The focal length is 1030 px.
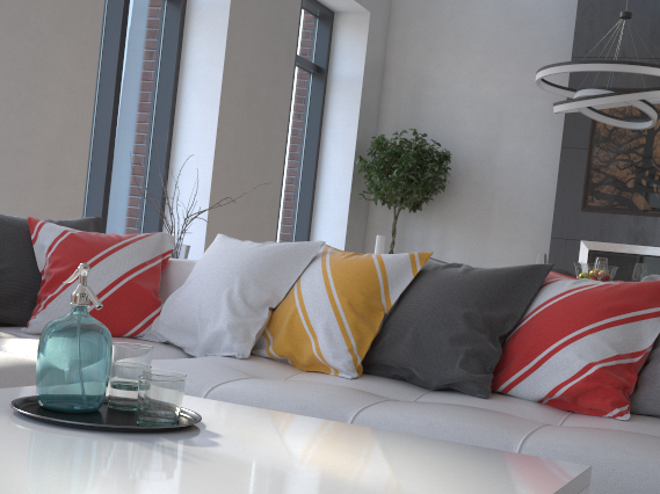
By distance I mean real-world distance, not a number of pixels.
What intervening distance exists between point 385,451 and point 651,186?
6780 millimetres

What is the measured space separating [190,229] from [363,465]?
5.41 meters

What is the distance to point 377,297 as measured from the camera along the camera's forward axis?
3165 millimetres

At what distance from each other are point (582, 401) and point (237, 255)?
49.0 inches

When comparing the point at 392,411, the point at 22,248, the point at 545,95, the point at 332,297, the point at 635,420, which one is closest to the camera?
the point at 392,411

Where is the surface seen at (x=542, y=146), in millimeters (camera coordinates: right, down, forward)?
(1798, -847, 8746)

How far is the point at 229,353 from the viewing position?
322 centimetres

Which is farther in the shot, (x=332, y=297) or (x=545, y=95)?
(x=545, y=95)

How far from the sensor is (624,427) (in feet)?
8.61

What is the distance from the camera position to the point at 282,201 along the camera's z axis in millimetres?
8826

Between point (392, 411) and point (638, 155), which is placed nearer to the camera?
point (392, 411)

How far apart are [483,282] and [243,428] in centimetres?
139

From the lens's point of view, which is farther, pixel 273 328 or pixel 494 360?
pixel 273 328

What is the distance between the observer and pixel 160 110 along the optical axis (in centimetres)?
700

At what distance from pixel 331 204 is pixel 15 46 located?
168 inches

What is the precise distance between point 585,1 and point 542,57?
2.04ft

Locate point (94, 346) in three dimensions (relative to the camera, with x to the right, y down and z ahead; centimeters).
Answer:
(-41, 17, 180)

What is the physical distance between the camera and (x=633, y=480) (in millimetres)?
2165

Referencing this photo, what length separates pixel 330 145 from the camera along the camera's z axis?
9.07m

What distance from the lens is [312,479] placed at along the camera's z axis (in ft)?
4.77

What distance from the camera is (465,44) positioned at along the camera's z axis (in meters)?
9.09

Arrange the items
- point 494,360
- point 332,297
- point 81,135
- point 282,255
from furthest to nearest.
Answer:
point 81,135 → point 282,255 → point 332,297 → point 494,360

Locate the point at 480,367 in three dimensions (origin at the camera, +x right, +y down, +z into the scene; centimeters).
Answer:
(43, 34, 291)
